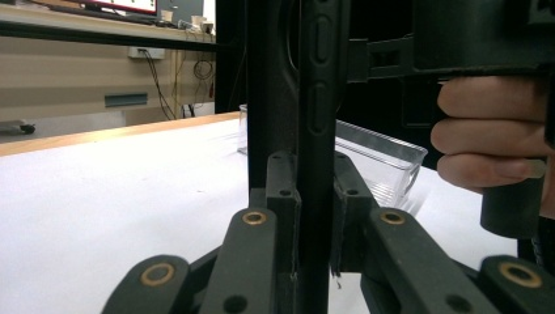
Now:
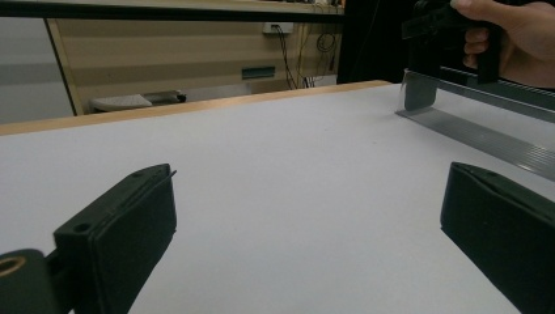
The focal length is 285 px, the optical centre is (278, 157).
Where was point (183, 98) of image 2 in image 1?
[31, 129]
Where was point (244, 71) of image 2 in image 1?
[107, 98]
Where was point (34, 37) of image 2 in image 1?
out of view
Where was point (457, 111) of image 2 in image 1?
hidden
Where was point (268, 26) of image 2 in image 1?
[135, 51]
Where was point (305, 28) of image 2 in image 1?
[179, 54]
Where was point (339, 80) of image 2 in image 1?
[217, 109]
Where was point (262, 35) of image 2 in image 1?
[128, 60]
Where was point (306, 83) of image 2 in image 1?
[184, 110]
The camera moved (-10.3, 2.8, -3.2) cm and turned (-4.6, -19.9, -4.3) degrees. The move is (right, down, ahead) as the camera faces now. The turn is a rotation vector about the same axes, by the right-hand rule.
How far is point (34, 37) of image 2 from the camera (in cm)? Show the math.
Match in image 1: out of view, so can't triangulate
Depth ≈ 104.9 cm
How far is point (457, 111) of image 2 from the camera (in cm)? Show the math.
Match in image 1: hidden, so can't triangulate
Depth ≈ 39.4 cm
